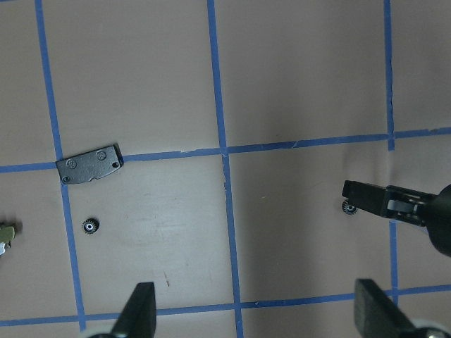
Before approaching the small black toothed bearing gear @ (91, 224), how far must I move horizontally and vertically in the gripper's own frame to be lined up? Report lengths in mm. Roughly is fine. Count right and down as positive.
[-213, 58]
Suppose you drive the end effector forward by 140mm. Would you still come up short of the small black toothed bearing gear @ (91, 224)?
yes
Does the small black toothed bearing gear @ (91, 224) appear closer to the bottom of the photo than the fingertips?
no
